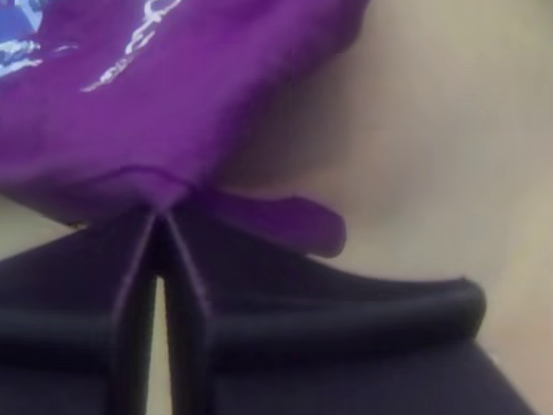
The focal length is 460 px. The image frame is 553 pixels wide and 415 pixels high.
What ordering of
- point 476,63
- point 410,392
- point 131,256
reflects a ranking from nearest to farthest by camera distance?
point 410,392 < point 131,256 < point 476,63

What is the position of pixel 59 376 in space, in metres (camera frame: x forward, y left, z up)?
(0.040, 0.020, -0.018)

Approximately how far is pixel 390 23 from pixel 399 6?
0.01 meters

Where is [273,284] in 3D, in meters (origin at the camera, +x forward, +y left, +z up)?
(0.058, 0.000, -0.010)

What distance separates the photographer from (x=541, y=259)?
0.28 meters

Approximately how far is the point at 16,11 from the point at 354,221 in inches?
12.02

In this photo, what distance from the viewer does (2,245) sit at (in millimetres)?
318

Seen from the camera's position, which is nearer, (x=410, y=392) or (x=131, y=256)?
(x=410, y=392)

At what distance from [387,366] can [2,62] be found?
0.37m

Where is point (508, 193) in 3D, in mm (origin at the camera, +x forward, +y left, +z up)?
(283, -157, 0)

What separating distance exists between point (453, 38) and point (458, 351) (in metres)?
0.28

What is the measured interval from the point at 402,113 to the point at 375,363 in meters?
0.26

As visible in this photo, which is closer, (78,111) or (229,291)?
(229,291)

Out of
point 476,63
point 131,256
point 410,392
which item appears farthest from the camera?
point 476,63

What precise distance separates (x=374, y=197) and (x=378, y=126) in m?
0.04

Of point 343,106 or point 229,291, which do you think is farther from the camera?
point 343,106

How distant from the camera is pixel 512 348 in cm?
29.0

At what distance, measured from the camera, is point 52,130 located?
0.29m

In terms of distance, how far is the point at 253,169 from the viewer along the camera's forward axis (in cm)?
29.7

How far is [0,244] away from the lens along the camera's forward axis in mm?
318

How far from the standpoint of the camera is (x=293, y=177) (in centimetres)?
29.6

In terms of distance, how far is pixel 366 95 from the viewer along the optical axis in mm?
287

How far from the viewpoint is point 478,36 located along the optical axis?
276 millimetres
